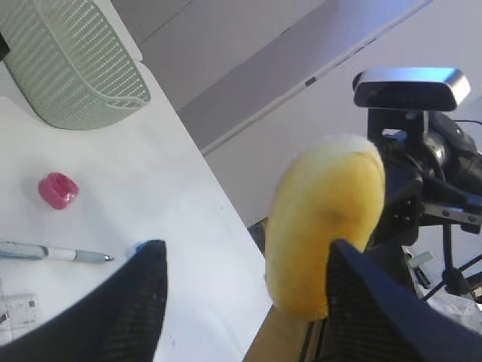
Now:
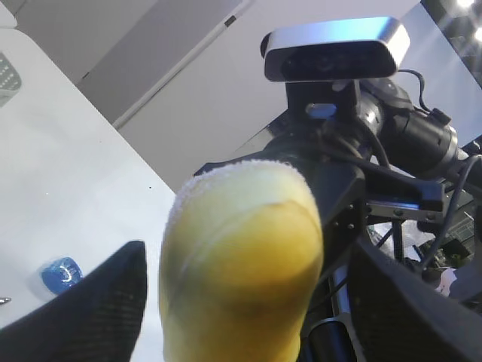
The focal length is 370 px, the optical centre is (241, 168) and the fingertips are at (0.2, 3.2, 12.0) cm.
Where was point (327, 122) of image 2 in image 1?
[397, 141]
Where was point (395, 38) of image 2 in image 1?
[459, 85]
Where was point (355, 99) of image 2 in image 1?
[423, 127]
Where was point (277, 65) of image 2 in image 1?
[365, 94]
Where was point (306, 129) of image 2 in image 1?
[380, 143]
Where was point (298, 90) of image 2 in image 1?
[378, 115]
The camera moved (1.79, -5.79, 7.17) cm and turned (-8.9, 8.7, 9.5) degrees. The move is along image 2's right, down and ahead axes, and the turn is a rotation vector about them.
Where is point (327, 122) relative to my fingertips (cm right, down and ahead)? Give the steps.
In image 1: (397, 141)
Lens distortion: small
Without the rotation = (397, 141) rotated by (8.9, -8.7, -9.5) degrees = (327, 64)
Shift in y = 64 − 122 = -58 px
Pixels from centre = 64 − 168 = -104 px
Depth = (focal length × move down − pixels from centre × move ahead) / shift = (370 × (-5.79) − (-104) × 7.17) / (-58) = (-2142.3 − (-745.68)) / (-58) = -1396.62 / (-58) = 24.1 cm
Right of the camera = (x − centre x) × depth / focal length = (327 − 241) × 24.1 / 370 = 5.6 cm
Down from the camera = (y − centre y) × depth / focal length = (122 − 168) × 24.1 / 370 = -3.0 cm
From the fingertips = (right, down, depth) − fingertips = (5.6, -3.0, 24.1) − (0.2, 3.2, 12.0) = (5.4, -6.2, 12.1) cm
Between the fingers? no
